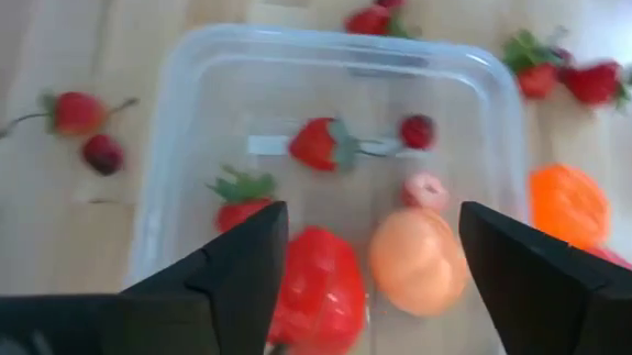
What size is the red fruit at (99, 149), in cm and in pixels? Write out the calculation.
Real size ≈ 2.3 cm
Endpoints: (89, 139), (119, 169)
Size in pixels = √((119 − 89)² + (169 − 139)²) = 42 px
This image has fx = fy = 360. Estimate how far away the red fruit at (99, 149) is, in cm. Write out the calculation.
Distance from the camera = focal length × real size / size in pixels = 360 × 2.3 / 42 = 19.7 cm
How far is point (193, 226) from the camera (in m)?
0.209
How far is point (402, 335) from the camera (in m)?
0.210
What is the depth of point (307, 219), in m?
0.219
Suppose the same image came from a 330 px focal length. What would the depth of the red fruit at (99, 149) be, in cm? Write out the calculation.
Distance from the camera = focal length × real size / size in pixels = 330 × 2.3 / 42 = 18.1 cm
